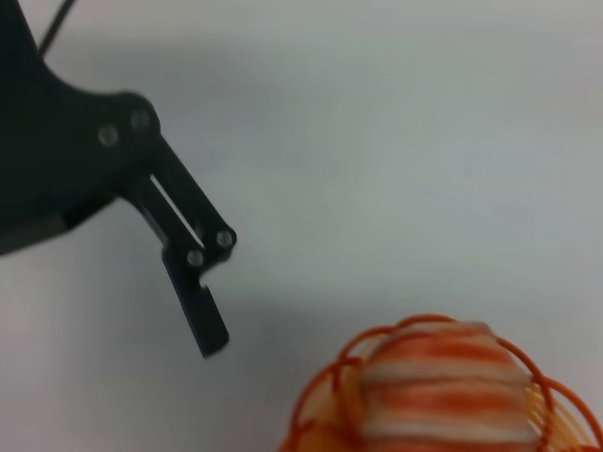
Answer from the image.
In the real scene, the spot at pixel (337,238) and the spot at pixel (296,366) are separated by 7.2 cm, point to point.
In the real scene, the spot at pixel (367,98) and the spot at pixel (48,371) are separated by 22.6 cm, point to point.
In the real scene, the spot at pixel (541,49) and the spot at pixel (406,211) are separated by 15.3 cm, point to point.
Measured from the camera, the closer of the spot at pixel (367,98) and the spot at pixel (48,371) is the spot at pixel (48,371).
Between the spot at pixel (337,238) and the spot at pixel (541,49), the greater distance from the camera belongs to the spot at pixel (541,49).
